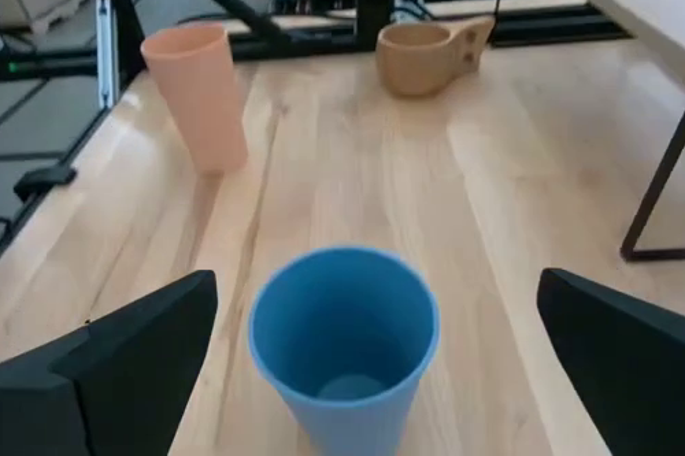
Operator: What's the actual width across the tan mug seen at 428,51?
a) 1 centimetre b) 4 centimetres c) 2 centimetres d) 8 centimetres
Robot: d)
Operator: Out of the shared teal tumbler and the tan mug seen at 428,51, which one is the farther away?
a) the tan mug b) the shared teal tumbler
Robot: a)
